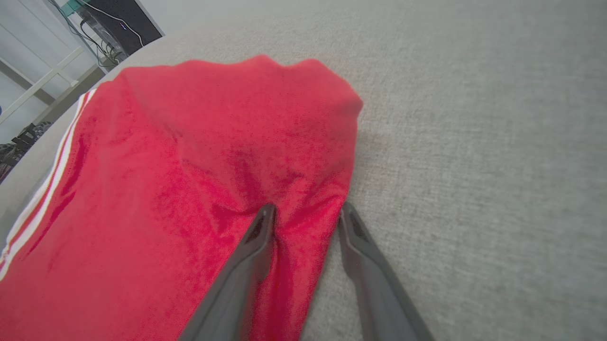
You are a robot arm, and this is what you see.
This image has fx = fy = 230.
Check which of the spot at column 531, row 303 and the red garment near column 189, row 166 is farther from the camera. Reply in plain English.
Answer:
Of the spot at column 531, row 303 and the red garment near column 189, row 166, the one farther from the camera is the red garment near column 189, row 166.
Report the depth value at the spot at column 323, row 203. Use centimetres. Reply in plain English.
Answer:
The range from the camera to the spot at column 323, row 203 is 9.6 centimetres.
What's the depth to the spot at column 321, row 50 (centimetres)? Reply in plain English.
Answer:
The estimated depth of the spot at column 321, row 50 from the camera is 16.2 centimetres.
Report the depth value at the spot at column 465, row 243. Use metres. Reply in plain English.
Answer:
Measured from the camera, the spot at column 465, row 243 is 0.073 metres away.
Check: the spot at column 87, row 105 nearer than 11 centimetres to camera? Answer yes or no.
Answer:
No
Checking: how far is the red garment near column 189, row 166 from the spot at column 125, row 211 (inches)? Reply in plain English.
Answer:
From the red garment near column 189, row 166 to the spot at column 125, row 211 it is 1.9 inches.
